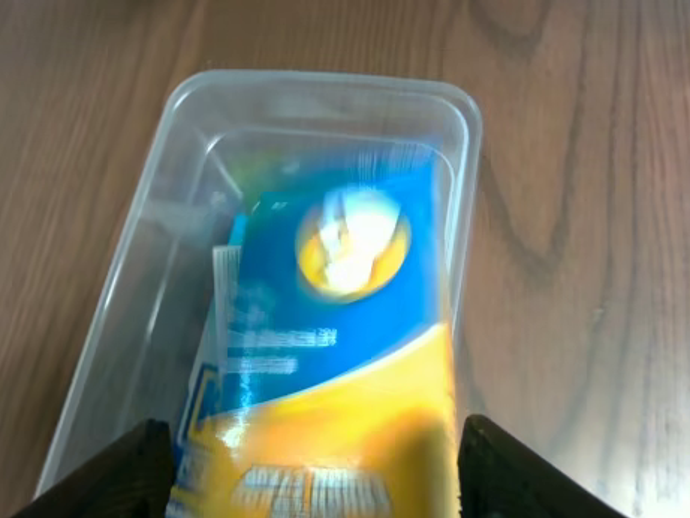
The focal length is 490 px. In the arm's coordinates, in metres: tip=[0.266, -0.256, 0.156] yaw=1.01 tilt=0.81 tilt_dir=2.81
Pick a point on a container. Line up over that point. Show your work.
Container: pixel (424, 111)
Where the gripper would land: (375, 438)
Gap right in the picture ≈ 0.037 m
Gap up in the picture ≈ 0.189 m
Picture right, in the arm's axes = (cos(yaw), sin(yaw)) = (cos(1.01), sin(1.01)) = (0.532, 0.847)
Picture up, in the arm's axes = (-sin(yaw), cos(yaw)) = (-0.847, 0.532)
Move = gap right × picture right + gap up × picture up = 0.037 × (0.532, 0.847) + 0.189 × (-0.847, 0.532) = (-0.140, 0.132) m
New position = tip + move = (0.266, -0.256) + (-0.140, 0.132) = (0.126, -0.124) m
Length of the move = √((-0.140)² + 0.132²) = 0.192 m
Lined up before the move (within 0.02 m)? 0.192 ≥ 0.02, so no
